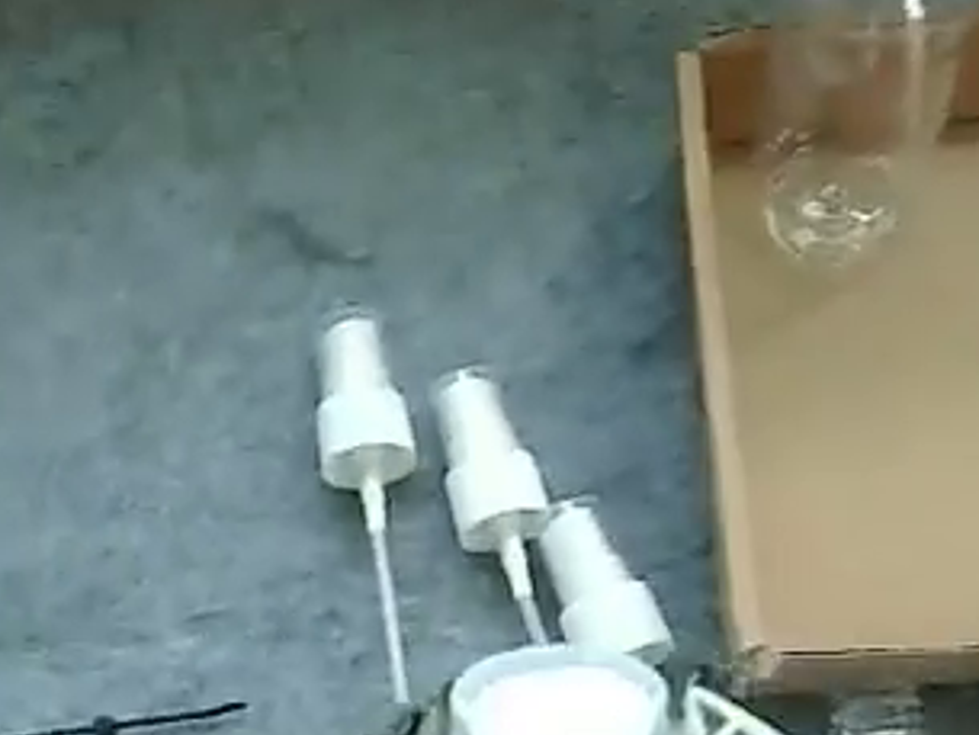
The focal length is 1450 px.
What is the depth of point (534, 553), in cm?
34.4
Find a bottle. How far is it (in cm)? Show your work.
Pixel: (868, 49)
Edge pixels: (790, 1), (965, 25)
Size in the image = sqrt((965 - 790)**2 + (25 - 1)**2) = 177 px
Physical size ~ 3.6 cm
Depth = focal length * physical size / size in the image = 1450 * 3.6 / 177 = 29.5 cm
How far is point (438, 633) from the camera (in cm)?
34.3
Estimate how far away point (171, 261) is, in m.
0.383
